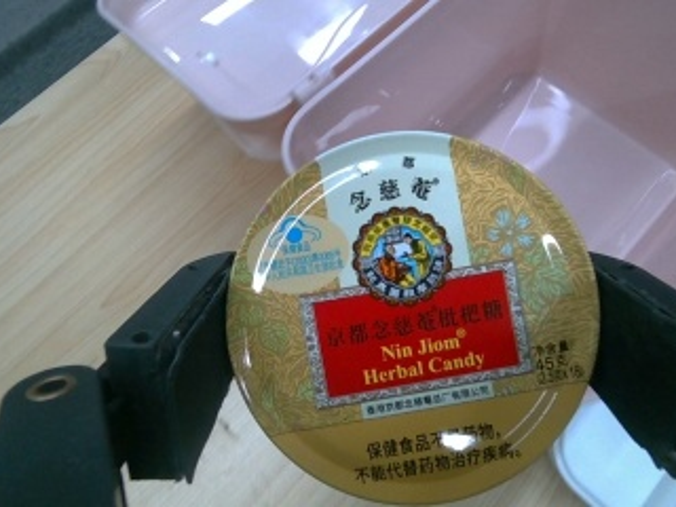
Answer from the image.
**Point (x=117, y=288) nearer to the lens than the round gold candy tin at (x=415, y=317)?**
No.

